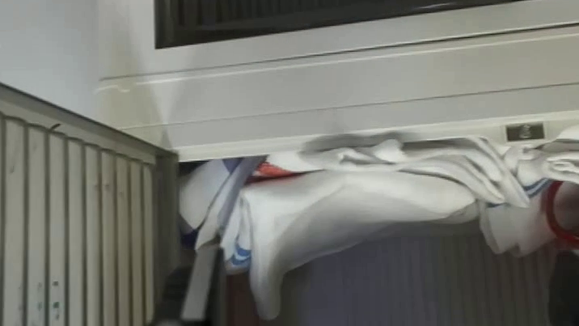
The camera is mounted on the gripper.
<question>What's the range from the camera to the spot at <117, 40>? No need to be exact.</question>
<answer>Somewhere near 34 cm.</answer>
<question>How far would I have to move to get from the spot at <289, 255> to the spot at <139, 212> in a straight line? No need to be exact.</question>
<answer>~12 cm</answer>
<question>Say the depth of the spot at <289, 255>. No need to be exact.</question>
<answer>Its depth is about 40 cm.</answer>
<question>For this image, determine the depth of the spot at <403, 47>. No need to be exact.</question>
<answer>About 32 cm from the camera.</answer>
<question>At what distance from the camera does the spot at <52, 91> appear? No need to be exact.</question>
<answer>It's about 65 cm away.</answer>
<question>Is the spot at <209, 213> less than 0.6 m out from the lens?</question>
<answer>yes</answer>
